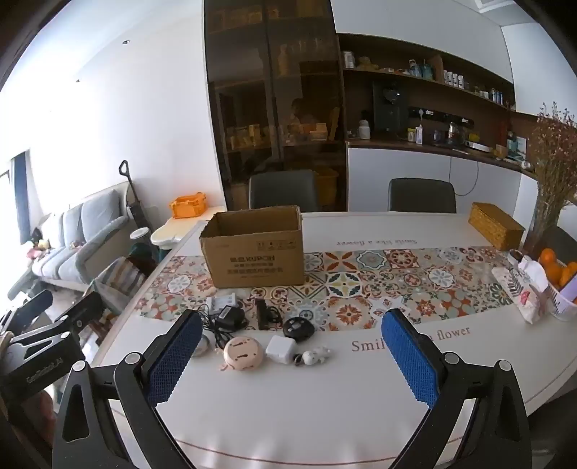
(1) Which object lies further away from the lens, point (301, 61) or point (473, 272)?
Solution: Point (301, 61).
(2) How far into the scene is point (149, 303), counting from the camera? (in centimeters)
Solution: 51.1cm.
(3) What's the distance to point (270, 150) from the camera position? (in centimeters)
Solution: 139.5cm.
